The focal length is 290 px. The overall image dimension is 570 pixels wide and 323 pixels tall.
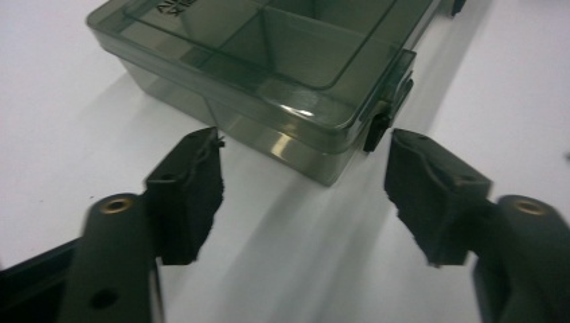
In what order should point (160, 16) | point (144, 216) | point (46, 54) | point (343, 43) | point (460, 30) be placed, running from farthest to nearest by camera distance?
point (46, 54) > point (460, 30) > point (160, 16) > point (343, 43) > point (144, 216)

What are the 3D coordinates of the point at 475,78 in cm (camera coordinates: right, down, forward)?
(10.2, -4.4, 15.3)

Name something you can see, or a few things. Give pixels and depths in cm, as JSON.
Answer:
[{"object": "latch", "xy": [377, 124], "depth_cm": 11.7}, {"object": "box", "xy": [269, 61], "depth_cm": 11.0}]

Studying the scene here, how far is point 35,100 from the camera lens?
0.18 metres

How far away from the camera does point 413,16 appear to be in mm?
116

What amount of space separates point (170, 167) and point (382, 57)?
0.268ft

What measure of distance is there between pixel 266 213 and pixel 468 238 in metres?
0.07

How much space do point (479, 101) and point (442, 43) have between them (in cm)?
4.7

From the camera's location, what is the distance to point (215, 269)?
114mm

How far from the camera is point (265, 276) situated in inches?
4.36

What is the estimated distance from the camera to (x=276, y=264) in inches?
4.43

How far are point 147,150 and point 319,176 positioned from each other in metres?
0.09

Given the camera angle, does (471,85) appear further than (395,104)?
Yes

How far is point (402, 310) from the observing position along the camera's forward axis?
10.0 cm

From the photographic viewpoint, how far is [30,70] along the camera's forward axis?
19.3 cm

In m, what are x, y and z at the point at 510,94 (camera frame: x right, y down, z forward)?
(0.114, -0.033, 0.146)

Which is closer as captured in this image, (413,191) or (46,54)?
(413,191)

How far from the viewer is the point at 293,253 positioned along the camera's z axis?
0.375 ft
